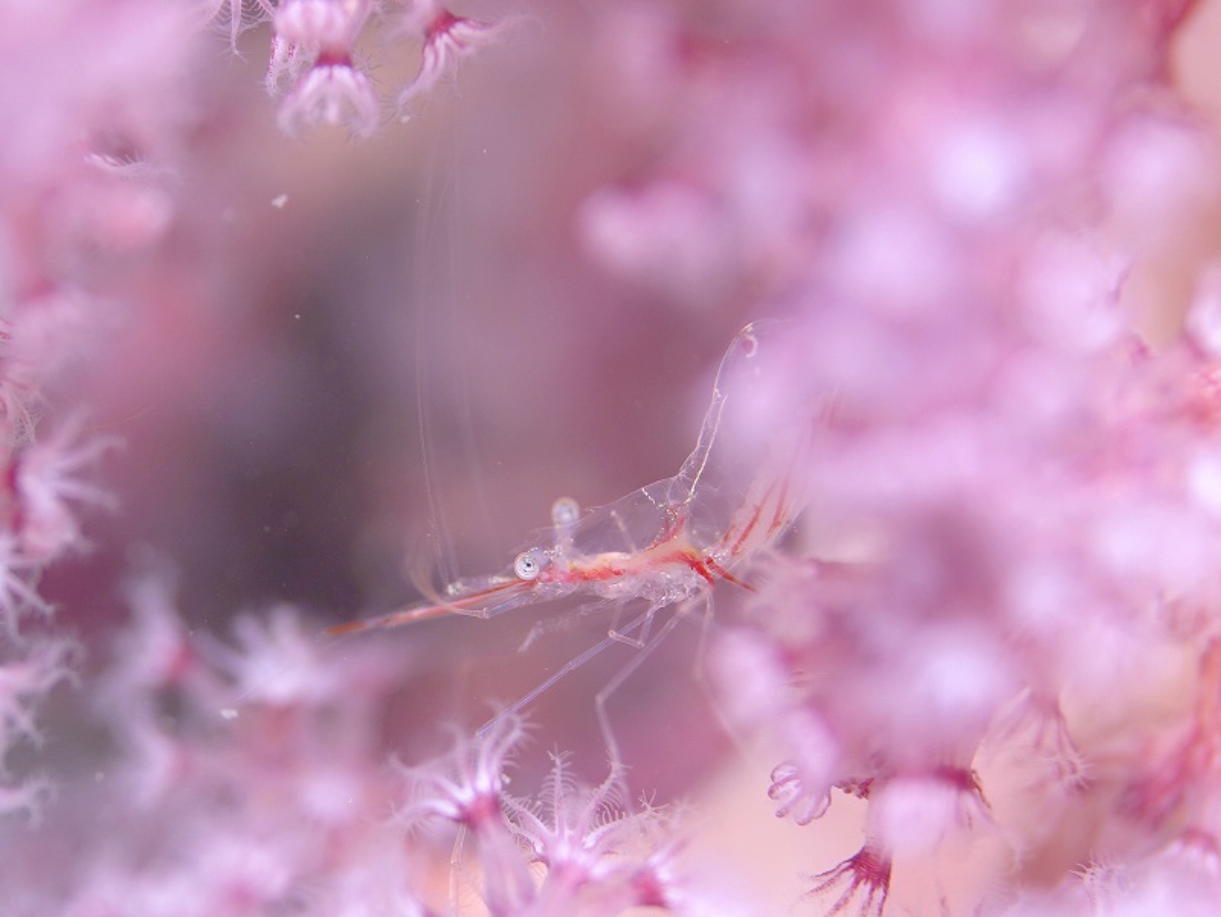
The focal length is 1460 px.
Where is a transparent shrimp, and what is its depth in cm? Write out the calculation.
Location: (661, 518)
Opposite edges: (327, 632), (812, 412)
Apparent span = √((812 - 327)² + (632 - 412)²) = 533 px
Actual span ≈ 2.1 cm
Distance from the camera = focal length · actual span / apparent span = 1460 · 2.1 / 533 = 5.8 cm
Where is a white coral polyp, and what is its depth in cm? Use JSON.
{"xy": [331, 101], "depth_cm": 4.6}
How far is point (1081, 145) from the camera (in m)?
0.04
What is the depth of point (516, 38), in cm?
5.0
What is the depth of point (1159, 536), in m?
0.04
